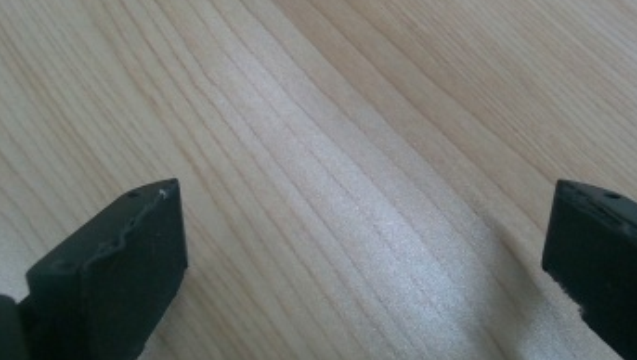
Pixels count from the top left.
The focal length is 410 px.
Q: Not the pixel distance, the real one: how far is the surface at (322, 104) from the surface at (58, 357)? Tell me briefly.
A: Estimated: 0.09 m.
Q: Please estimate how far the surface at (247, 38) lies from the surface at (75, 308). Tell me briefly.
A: Around 0.10 m.
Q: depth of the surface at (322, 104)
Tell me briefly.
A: Depth: 0.13 m.
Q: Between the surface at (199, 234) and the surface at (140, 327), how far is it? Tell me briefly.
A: About 0.04 m.
